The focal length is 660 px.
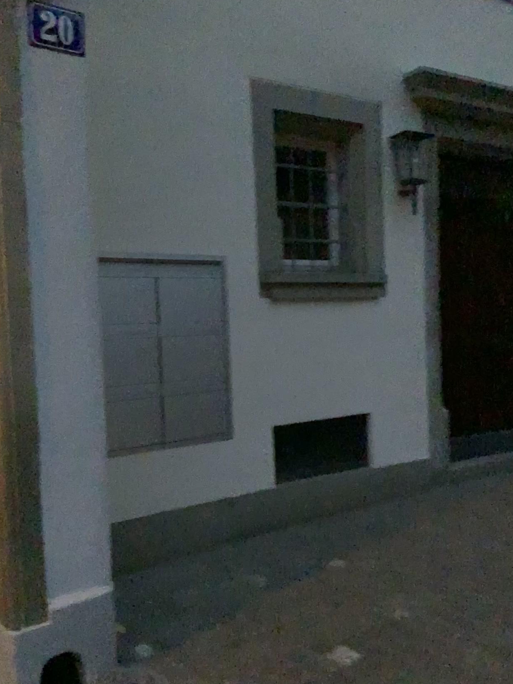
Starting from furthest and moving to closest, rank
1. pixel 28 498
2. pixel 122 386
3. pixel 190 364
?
pixel 190 364
pixel 122 386
pixel 28 498

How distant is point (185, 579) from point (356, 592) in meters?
0.83

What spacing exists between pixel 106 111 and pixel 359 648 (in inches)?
108

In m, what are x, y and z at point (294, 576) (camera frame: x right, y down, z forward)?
(0.18, 1.14, 3.20)

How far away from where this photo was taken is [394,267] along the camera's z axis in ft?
14.6

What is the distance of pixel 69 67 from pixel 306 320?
6.97 feet

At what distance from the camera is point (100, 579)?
2445 millimetres

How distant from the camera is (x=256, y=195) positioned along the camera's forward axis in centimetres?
385

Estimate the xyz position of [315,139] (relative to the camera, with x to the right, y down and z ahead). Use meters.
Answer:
(0.39, -1.33, 4.34)

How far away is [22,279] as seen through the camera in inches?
90.0

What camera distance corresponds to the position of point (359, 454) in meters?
4.35

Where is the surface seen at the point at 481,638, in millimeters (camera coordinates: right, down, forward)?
(889, 1173, 2605)

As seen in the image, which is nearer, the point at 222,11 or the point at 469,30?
the point at 222,11

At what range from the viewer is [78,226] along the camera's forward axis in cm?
241

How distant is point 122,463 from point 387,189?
2.43 meters

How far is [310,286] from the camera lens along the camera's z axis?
398 cm

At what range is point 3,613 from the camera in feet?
7.49

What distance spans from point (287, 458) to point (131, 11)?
264 centimetres

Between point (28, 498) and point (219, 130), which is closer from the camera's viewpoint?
point (28, 498)

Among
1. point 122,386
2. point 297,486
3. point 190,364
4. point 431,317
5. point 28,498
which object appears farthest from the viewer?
point 431,317

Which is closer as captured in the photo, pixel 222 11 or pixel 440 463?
pixel 222 11

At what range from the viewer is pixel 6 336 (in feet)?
7.47

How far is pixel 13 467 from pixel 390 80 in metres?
3.41
